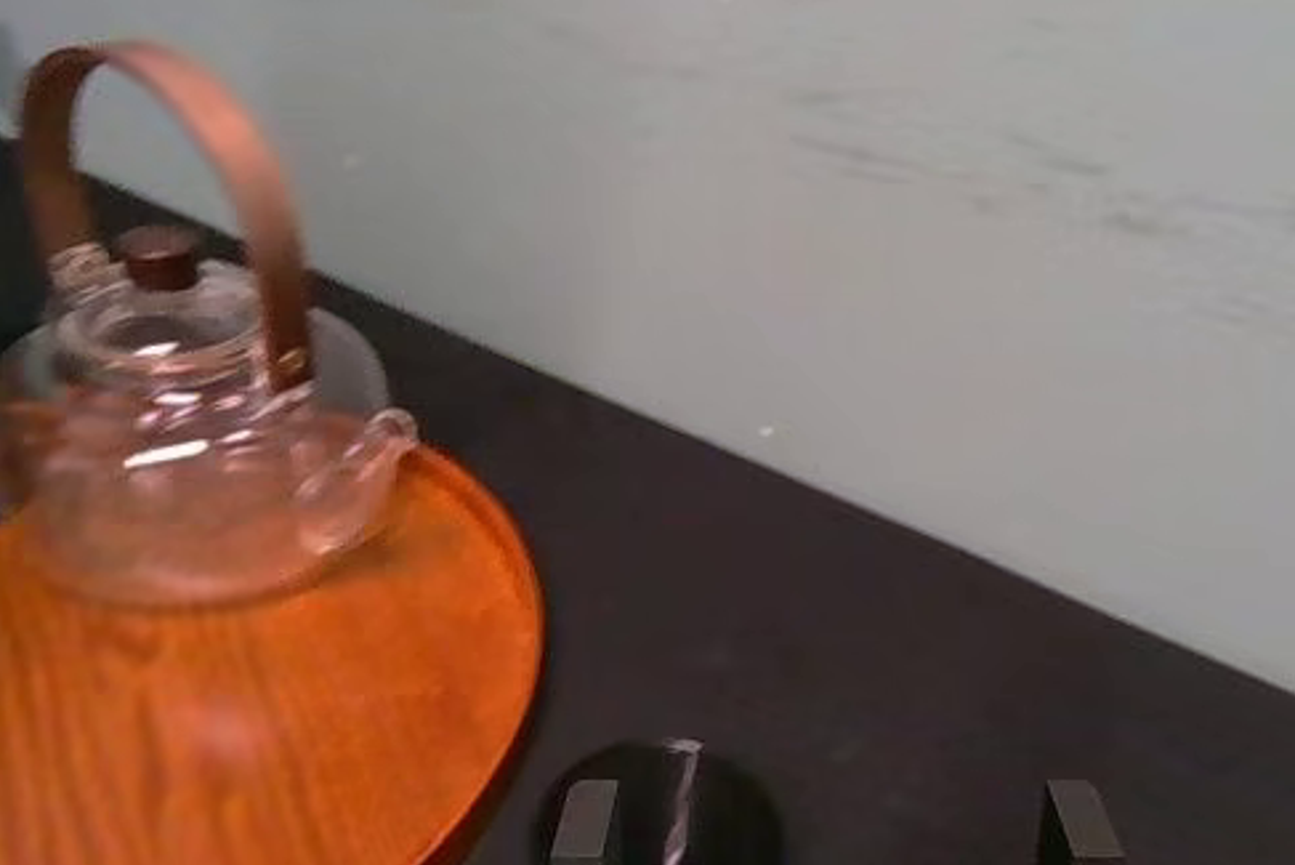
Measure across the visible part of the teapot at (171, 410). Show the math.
True size ≈ 18.1 cm
Endpoints: (21, 123), (267, 592)
Apparent size = √((267 − 21)² + (592 − 123)²) = 530 px
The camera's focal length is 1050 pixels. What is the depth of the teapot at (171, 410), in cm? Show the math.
Depth = focal length × true size ÷ apparent size = 1050 × 18.1 ÷ 530 = 35.9 cm
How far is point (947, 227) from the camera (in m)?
0.43
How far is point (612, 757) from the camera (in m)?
0.29
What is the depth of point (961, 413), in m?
0.47
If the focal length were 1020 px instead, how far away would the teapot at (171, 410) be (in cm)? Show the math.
Depth = focal length × true size ÷ apparent size = 1020 × 18.1 ÷ 530 = 34.8 cm
